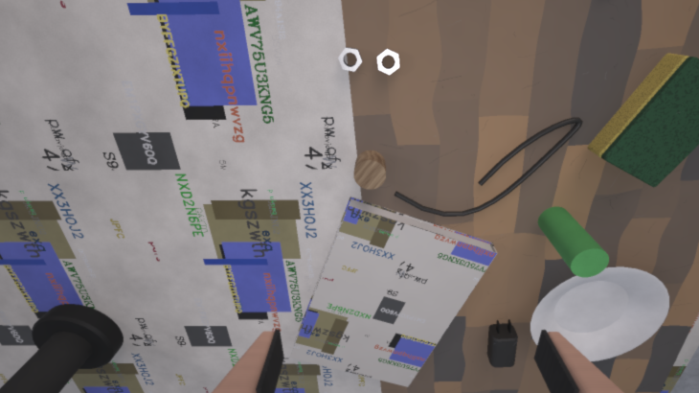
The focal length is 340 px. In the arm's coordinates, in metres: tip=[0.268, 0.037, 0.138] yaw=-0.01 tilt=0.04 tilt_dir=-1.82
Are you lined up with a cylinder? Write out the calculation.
Cylinder: at (370, 170)
Going straight down, the gripper lands at: (389, 126)
Offset right in the picture ≈ -0.017 m
Offset up in the picture ≈ -0.031 m
Picture right, in the arm's axes = (cos(yaw), sin(yaw)) = (cos(-0.01), sin(-0.01)) = (1.000, -0.010)
Picture up, in the arm's axes = (-sin(yaw), cos(yaw)) = (0.010, 1.000)
Move = offset right · picture right + offset up · picture up = -0.017 · (1.000, -0.010) + (-0.031) · (0.010, 1.000) = (-0.017, -0.031) m
New position = tip + move = (0.268, 0.037) + (-0.017, -0.031) = (0.251, 0.006) m
Distance to move = √((-0.017)² + (-0.031)²) = 0.035 m
Lined up (within 0.02 m)? 0.035 ≥ 0.02, so no
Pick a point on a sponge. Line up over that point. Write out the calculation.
Sponge: at (666, 118)
Going straight down, the gripper lands at: (389, 126)
Offset right in the picture ≈ 0.209 m
Offset up in the picture ≈ 0.015 m
Picture right, in the arm's axes = (cos(yaw), sin(yaw)) = (cos(-0.01), sin(-0.01)) = (1.000, -0.010)
Picture up, in the arm's axes = (-sin(yaw), cos(yaw)) = (0.010, 1.000)
Move = offset right · picture right + offset up · picture up = 0.209 · (1.000, -0.010) + 0.015 · (0.010, 1.000) = (0.209, 0.013) m
New position = tip + move = (0.268, 0.037) + (0.209, 0.013) = (0.477, 0.050) m
Distance to move = √(0.209² + 0.013²) = 0.209 m
Lined up before the move (within 0.02 m)? 0.209 ≥ 0.02, so no
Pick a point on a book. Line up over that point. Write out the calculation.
Book: at (388, 292)
Going straight down, the gripper lands at: (389, 126)
Offset right in the picture ≈ 0.001 m
Offset up in the picture ≈ -0.174 m
Picture right, in the arm's axes = (cos(yaw), sin(yaw)) = (cos(-0.01), sin(-0.01)) = (1.000, -0.010)
Picture up, in the arm's axes = (-sin(yaw), cos(yaw)) = (0.010, 1.000)
Move = offset right · picture right + offset up · picture up = 0.001 · (1.000, -0.010) + (-0.174) · (0.010, 1.000) = (-0.001, -0.174) m
New position = tip + move = (0.268, 0.037) + (-0.001, -0.174) = (0.267, -0.137) m
Distance to move = √((-0.001)² + (-0.174)²) = 0.174 m
Lined up before the move (within 0.02 m)? 0.174 ≥ 0.02, so no
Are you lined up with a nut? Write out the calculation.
Nut: at (394, 66)
Going straight down, the gripper lands at: (389, 126)
Offset right in the picture ≈ 0.002 m
Offset up in the picture ≈ 0.050 m
Picture right, in the arm's axes = (cos(yaw), sin(yaw)) = (cos(-0.01), sin(-0.01)) = (1.000, -0.010)
Picture up, in the arm's axes = (-sin(yaw), cos(yaw)) = (0.010, 1.000)
Move = offset right · picture right + offset up · picture up = 0.002 · (1.000, -0.010) + 0.050 · (0.010, 1.000) = (0.003, 0.050) m
New position = tip + move = (0.268, 0.037) + (0.003, 0.050) = (0.271, 0.087) m
Distance to move = √(0.003² + 0.050²) = 0.050 m
Lined up (within 0.02 m)? 0.050 ≥ 0.02, so no
